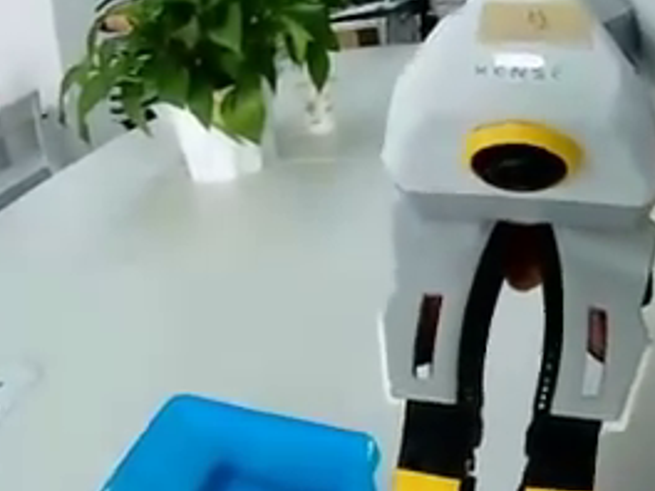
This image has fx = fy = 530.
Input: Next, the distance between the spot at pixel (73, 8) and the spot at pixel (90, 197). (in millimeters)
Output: About 2520 millimeters
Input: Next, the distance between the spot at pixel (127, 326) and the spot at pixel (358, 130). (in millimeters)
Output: About 508 millimeters
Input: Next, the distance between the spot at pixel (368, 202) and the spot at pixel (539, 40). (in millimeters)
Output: About 462 millimeters
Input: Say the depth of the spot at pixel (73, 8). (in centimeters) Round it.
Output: About 263 centimeters
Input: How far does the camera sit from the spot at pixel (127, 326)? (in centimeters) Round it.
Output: About 44 centimeters
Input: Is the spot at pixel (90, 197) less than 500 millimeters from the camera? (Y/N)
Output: N
